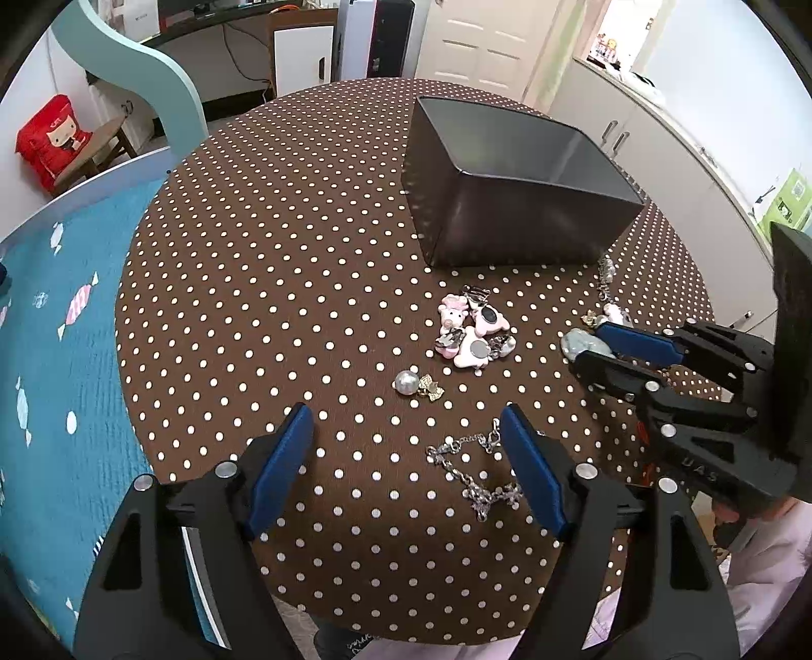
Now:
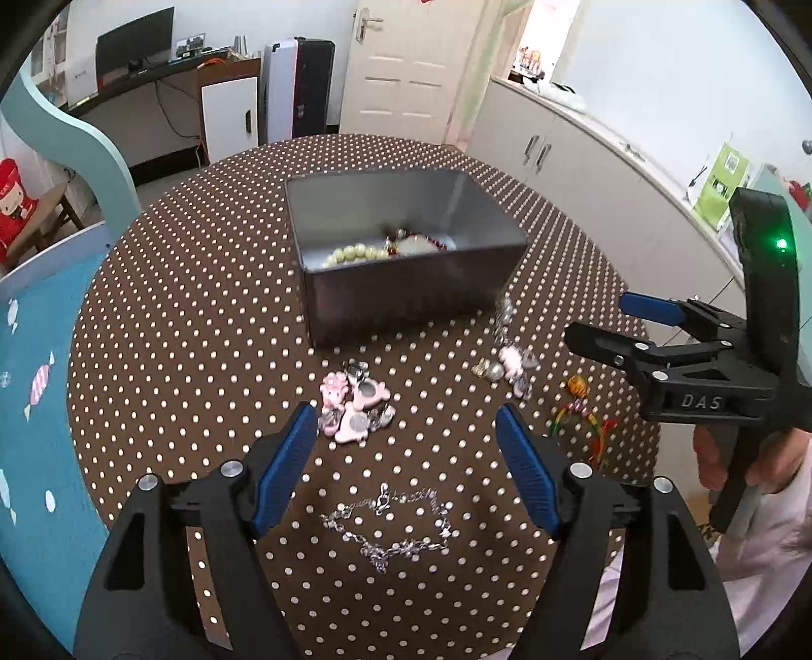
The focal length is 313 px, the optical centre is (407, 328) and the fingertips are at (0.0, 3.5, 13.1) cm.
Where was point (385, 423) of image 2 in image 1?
[505, 354]
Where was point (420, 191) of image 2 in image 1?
[538, 139]
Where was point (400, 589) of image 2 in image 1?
[494, 540]
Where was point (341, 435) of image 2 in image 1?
[461, 359]
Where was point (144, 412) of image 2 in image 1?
[214, 316]
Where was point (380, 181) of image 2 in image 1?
[505, 120]
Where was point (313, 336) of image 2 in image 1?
[434, 254]
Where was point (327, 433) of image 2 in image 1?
[447, 354]
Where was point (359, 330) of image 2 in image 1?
[478, 258]
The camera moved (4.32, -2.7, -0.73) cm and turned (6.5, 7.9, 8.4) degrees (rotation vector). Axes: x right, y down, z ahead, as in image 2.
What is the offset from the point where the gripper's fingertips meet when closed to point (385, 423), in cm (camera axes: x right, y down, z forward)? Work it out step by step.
In image 1: (505, 354)
Lens distortion: small
With the camera's turn undone = (505, 354) rotated by (-6.5, -7.9, -8.4) degrees = (466, 377)
Parallax in x = 466 − 385 = 81 px
Pixels from centre = 466 − 407 = 59 px
Depth = (focal length × move right − pixels from centre × move ahead) / parallax = (313 × 4.32 − 59 × (-0.73)) / 81 = (1352.16 − (-43.07)) / 81 = 1395.23 / 81 = 17.2 cm
Right of the camera ≈ -1.3 cm
Down from the camera ≈ 5.4 cm
Offset = (right, down, depth) − fingertips = (-1.3, 5.4, 17.2) − (0.0, 3.5, 13.1) = (-1.3, 1.9, 4.1) cm
Would the fingertips close on that exact spot? no
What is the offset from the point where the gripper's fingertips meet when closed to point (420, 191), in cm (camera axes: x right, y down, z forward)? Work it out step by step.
In image 1: (538, 139)
Lens distortion: too large to triangulate
Estimated depth ≈ 23.0 cm
Right of the camera ≈ 1.0 cm
Down from the camera ≈ -10.7 cm
Offset = (right, down, depth) − fingertips = (1.0, -10.7, 23.0) − (0.0, 3.5, 13.1) = (1.0, -14.2, 9.9) cm
Would the fingertips close on that exact spot? no
